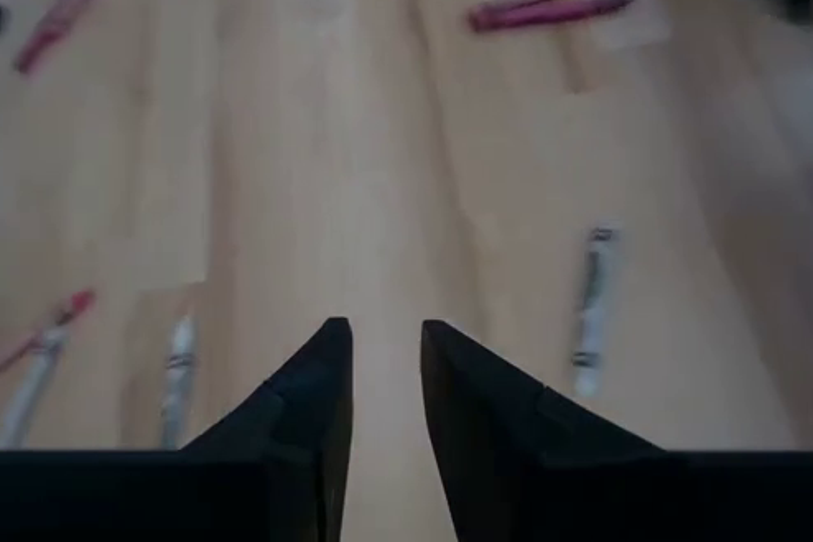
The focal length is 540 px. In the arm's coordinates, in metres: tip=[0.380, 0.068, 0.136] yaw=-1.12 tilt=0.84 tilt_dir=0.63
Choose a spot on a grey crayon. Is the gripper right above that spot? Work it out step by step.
Grey crayon: pixel (593, 303)
Where the gripper would land: (427, 435)
Error right in the image ~ 0.078 m
Error up in the image ~ 0.054 m
Image right, in the arm's axes = (cos(yaw), sin(yaw)) = (cos(-1.12), sin(-1.12)) = (0.436, -0.900)
Image up, in the arm's axes = (-sin(yaw), cos(yaw)) = (0.900, 0.436)
Move = error right * image right + error up * image up = 0.078 * (0.436, -0.900) + 0.054 * (0.900, 0.436) = (0.083, -0.047) m
Goal = tip + move = (0.380, 0.068) + (0.083, -0.047) = (0.463, 0.021) m
Distance to move = sqrt(0.083**2 + (-0.047)**2) = 0.095 m
Lined up (within 0.02 m)? 0.095 >= 0.02, so no
